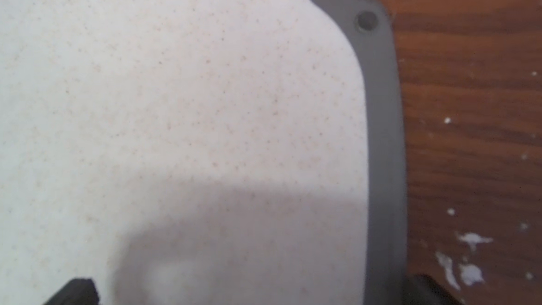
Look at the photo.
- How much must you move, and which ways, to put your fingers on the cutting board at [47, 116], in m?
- 0.08 meters left / 0.03 meters up / 0.05 meters forward.
